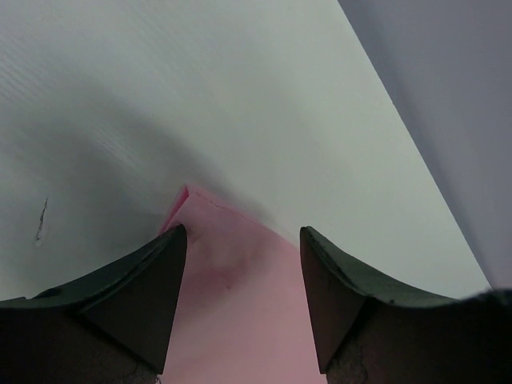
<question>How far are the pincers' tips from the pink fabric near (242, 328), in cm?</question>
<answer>7.4 cm</answer>
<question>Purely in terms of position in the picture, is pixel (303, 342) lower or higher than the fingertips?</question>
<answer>lower</answer>
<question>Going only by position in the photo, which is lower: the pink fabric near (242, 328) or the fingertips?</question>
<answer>the pink fabric near (242, 328)</answer>
